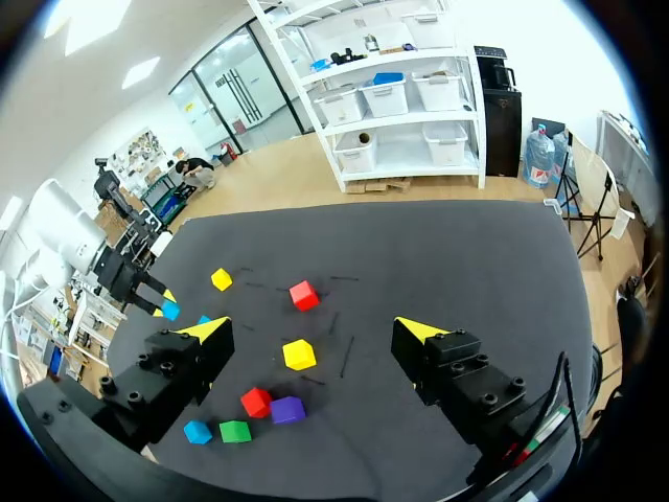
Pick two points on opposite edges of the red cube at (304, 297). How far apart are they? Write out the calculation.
Physical size ≈ 4.1 cm
Opposite edges: (298, 284), (310, 308)
Size in pixels = √((310 - 298)² + (308 - 284)²) = 27 px
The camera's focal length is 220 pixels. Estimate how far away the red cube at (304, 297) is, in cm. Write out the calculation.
Depth = focal length × physical size / size in pixels = 220 × 4.1 / 27 = 33.4 cm
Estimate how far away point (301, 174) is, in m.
2.405
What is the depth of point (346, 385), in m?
0.229
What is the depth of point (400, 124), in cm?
161.9
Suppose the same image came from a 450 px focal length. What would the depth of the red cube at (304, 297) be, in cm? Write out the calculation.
Depth = focal length × physical size / size in pixels = 450 × 4.1 / 27 = 68.3 cm
